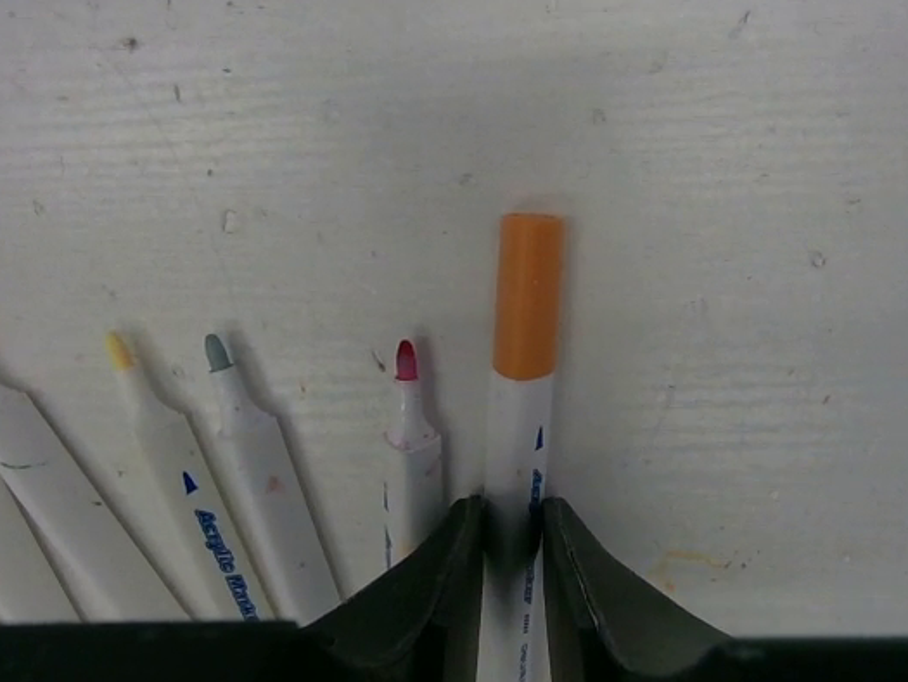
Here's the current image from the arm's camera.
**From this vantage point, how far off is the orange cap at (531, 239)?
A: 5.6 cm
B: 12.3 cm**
B: 12.3 cm

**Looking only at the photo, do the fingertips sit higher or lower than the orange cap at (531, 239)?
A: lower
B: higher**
A: lower

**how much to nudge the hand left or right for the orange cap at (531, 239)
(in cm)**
0.4 cm right

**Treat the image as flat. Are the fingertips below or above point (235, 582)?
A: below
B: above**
B: above

